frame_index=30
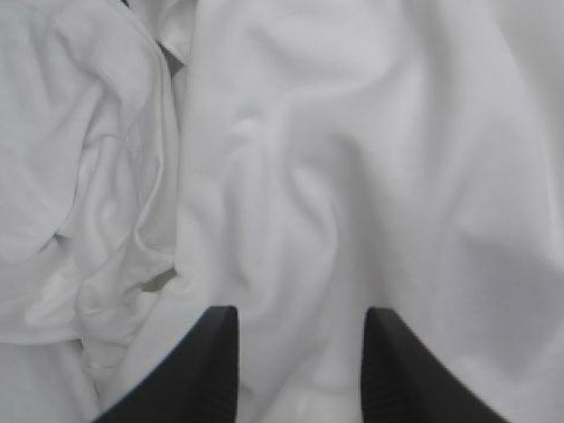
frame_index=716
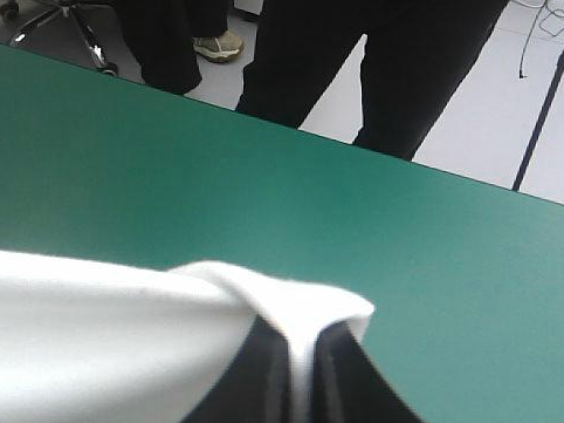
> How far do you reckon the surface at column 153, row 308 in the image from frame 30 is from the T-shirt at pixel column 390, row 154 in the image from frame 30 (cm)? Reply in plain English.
Estimated: 10.9 cm.
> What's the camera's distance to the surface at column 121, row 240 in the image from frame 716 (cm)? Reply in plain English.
Depth: 60.2 cm.
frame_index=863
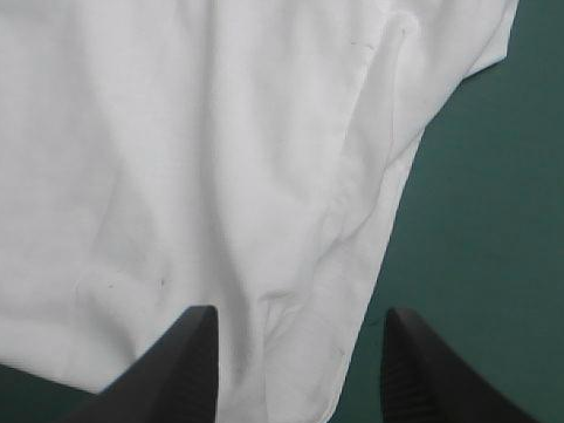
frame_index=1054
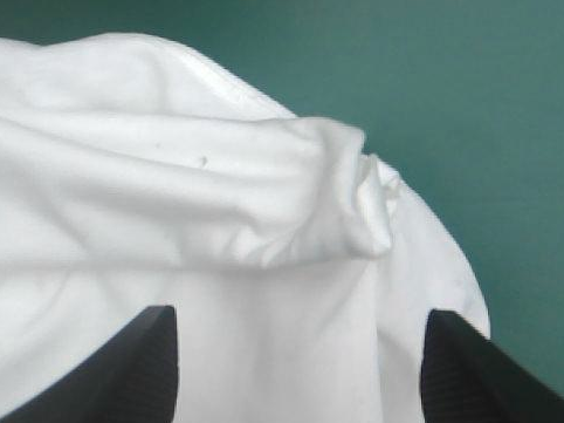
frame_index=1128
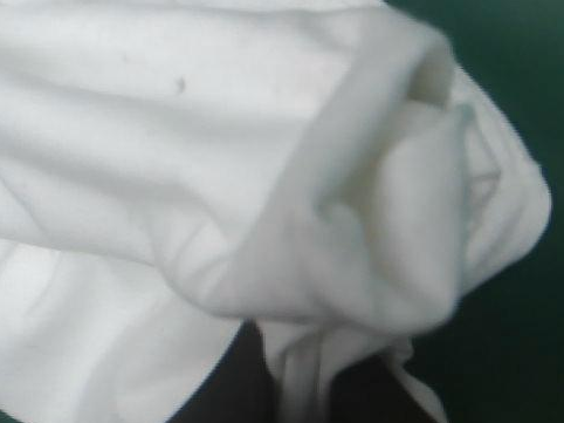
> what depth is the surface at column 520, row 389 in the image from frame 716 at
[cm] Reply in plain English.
Estimated at 53.8 cm.
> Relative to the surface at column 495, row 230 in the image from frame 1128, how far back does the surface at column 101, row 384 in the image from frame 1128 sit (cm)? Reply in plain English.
6.1 cm behind.
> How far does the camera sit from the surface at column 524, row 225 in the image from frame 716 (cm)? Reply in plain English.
About 65.9 cm.
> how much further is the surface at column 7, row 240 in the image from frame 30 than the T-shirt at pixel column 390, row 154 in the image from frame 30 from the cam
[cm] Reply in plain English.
The surface at column 7, row 240 in the image from frame 30 sits 5.4 cm further back.
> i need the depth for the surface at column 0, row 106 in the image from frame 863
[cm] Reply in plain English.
That's 29.9 cm.
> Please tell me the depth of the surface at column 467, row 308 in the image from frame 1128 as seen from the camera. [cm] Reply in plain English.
About 11.7 cm from the camera.
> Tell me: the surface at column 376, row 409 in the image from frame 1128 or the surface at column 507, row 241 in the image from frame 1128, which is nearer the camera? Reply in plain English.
Looks like the surface at column 376, row 409 in the image from frame 1128.
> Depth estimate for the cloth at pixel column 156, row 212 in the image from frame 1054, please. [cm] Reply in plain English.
Approximately 18.5 cm.
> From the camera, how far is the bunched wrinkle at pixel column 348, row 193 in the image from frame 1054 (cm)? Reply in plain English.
15.5 cm.
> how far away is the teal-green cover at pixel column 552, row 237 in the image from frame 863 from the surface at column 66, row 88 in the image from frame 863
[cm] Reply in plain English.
~25.8 cm
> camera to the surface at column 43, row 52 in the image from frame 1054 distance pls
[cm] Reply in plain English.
21.0 cm or so.
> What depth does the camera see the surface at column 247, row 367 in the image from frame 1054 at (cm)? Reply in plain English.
Around 20.3 cm.
